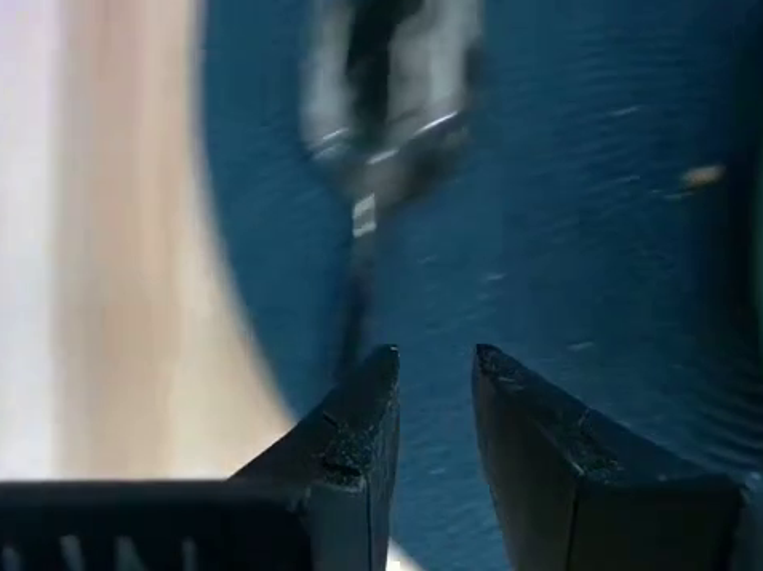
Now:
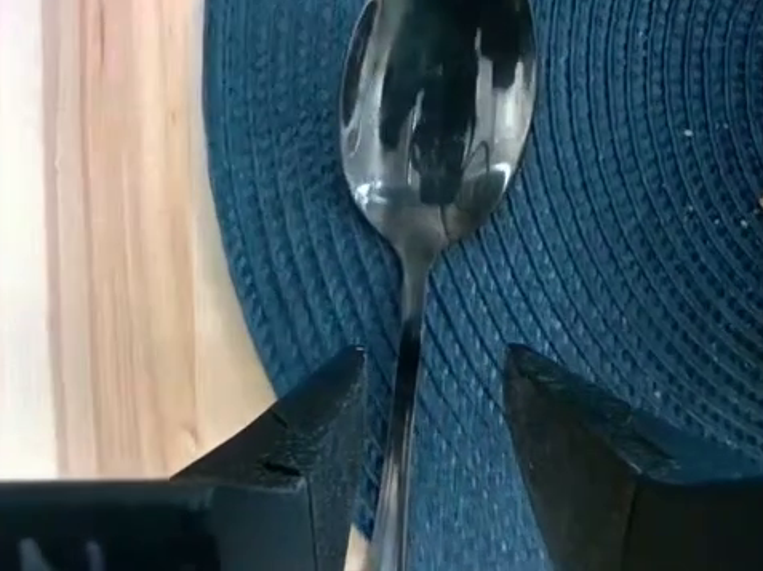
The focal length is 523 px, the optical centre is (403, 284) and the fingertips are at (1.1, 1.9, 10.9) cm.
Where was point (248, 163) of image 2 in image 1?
[228, 127]
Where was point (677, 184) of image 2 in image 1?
[615, 157]
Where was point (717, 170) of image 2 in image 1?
[655, 145]
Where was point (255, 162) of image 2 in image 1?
[233, 125]
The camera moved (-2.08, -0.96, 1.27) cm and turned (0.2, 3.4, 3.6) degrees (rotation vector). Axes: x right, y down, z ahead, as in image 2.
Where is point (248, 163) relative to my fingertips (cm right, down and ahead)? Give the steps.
In image 1: (228, 127)
Lens distortion: small
With the camera's turn undone = (228, 127) rotated by (-0.2, -3.4, -3.6) degrees = (183, 138)
Shift in x = 183 − 248 = -65 px
Pixels from centre = 183 − 403 = -220 px
Depth = (focal length × move right − pixels from centre × move ahead) ÷ shift = (523 × (-2.08) − (-220) × 1.27) ÷ (-65) = (-1087.84 − (-279.4)) ÷ (-65) = -808.44 ÷ (-65) = 12.4 cm
Right of the camera = (x − centre x) × depth ÷ focal length = (248 − 403) × 12.4 ÷ 523 = -3.7 cm
Down from the camera = (y − centre y) × depth ÷ focal length = (163 − 284) × 12.4 ÷ 523 = -2.9 cm
Offset = (right, down, depth) − fingertips = (-3.7, -2.9, 12.4) − (1.1, 1.9, 10.9) = (-4.8, -4.8, 1.5) cm
Is that point where the fingertips would close? no
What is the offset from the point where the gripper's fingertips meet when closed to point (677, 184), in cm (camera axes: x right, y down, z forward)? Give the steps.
In image 1: (615, 157)
Lens distortion: small
With the camera's turn undone = (615, 157) rotated by (-0.2, -3.4, -3.6) degrees = (571, 150)
Shift in x = 571 − 677 = -106 px
Pixels from centre = 571 − 403 = 168 px
Depth = (focal length × move right − pixels from centre × move ahead) ÷ shift = (523 × (-2.08) − 168 × 1.27) ÷ (-106) = (-1087.84 − 213.36) ÷ (-106) = -1301.2 ÷ (-106) = 12.3 cm
Right of the camera = (x − centre x) × depth ÷ focal length = (677 − 403) × 12.3 ÷ 523 = 6.4 cm
Down from the camera = (y − centre y) × depth ÷ focal length = (184 − 284) × 12.3 ÷ 523 = -2.4 cm
Offset = (right, down, depth) − fingertips = (6.4, -2.4, 12.3) − (1.1, 1.9, 10.9) = (5.3, -4.3, 1.4) cm
Is that point where the fingertips would close? no
